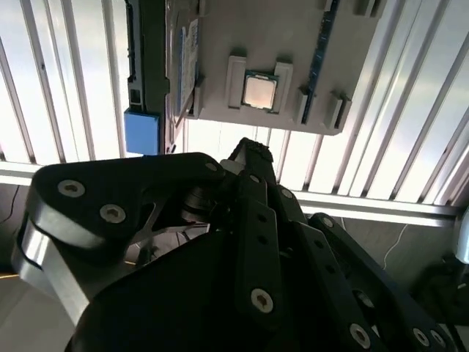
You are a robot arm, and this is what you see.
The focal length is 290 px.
Query: Before I do anything, I need to know how wide the processor chip is.
[A] 98mm [B] 55mm [C] 31mm
Result: C
